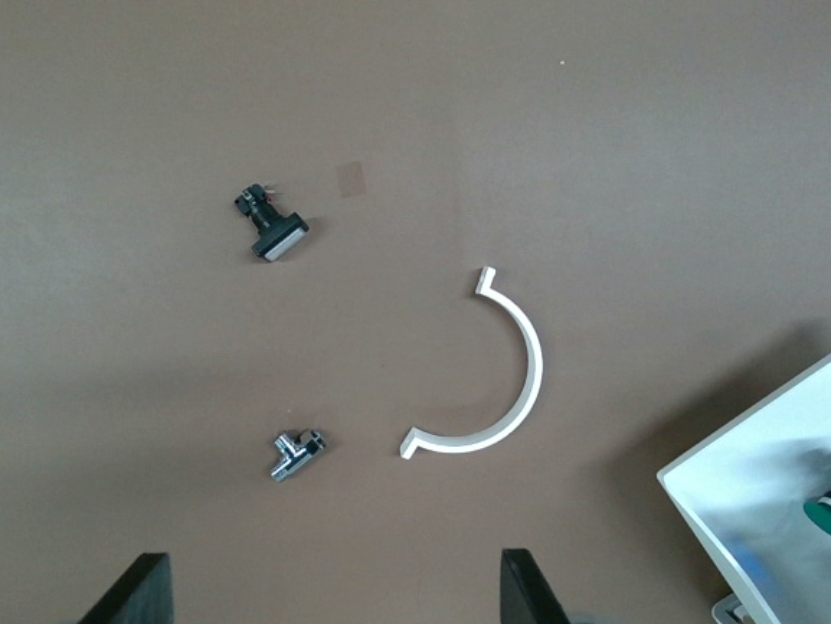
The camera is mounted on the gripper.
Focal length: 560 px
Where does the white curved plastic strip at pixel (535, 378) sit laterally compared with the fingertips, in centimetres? 15.8 centimetres to the right.
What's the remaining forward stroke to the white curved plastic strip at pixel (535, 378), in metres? 0.354 metres.
